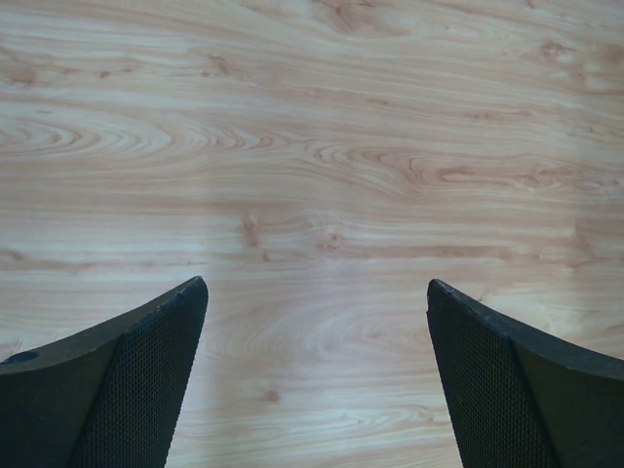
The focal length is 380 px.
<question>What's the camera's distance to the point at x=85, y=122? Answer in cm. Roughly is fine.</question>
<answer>Approximately 36 centimeters.</answer>
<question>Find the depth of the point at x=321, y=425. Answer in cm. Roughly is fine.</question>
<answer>Approximately 40 centimeters.</answer>
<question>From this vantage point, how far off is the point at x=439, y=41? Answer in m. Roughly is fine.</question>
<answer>Approximately 0.48 meters.</answer>
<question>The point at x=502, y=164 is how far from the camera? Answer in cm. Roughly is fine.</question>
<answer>Approximately 49 centimeters.</answer>
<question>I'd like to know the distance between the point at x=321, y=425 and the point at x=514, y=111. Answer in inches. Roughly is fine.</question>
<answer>Approximately 18 inches.</answer>
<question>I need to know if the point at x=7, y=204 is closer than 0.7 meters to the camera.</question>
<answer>Yes.</answer>
